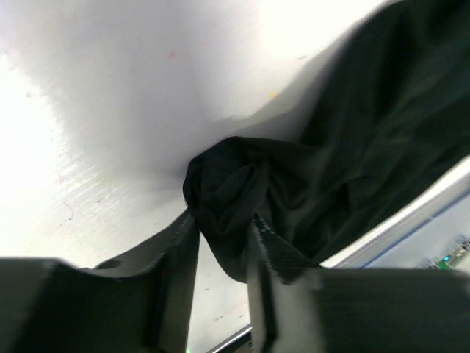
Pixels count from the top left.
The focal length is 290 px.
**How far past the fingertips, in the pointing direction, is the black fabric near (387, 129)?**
6.4 cm

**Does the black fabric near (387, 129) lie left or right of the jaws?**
Right

